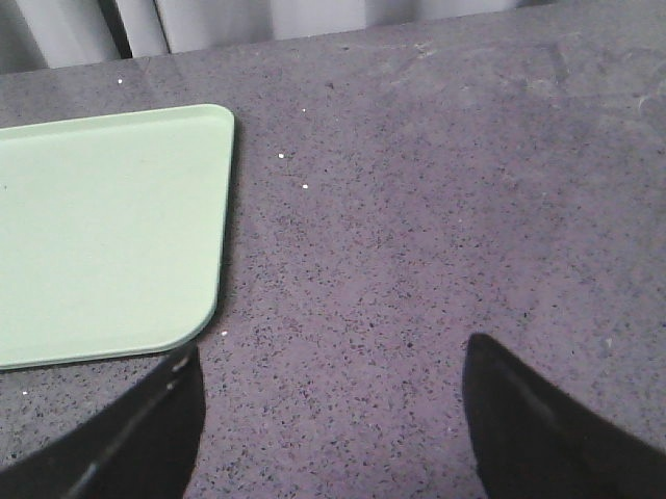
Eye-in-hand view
Still short of the green tray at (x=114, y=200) after the jaws advance 6 inches straight ahead? Answer yes or no. Answer: yes
Compute the lateral displacement of the green tray from the center of the fingertips. Answer: 7.2 inches left
